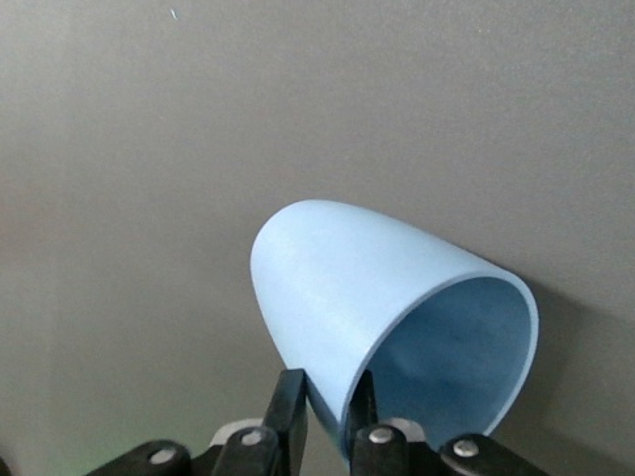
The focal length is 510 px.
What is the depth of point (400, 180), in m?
0.23
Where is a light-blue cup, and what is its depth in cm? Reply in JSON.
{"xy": [361, 290], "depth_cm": 14.6}
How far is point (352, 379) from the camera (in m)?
0.13
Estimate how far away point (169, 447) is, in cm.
11.4
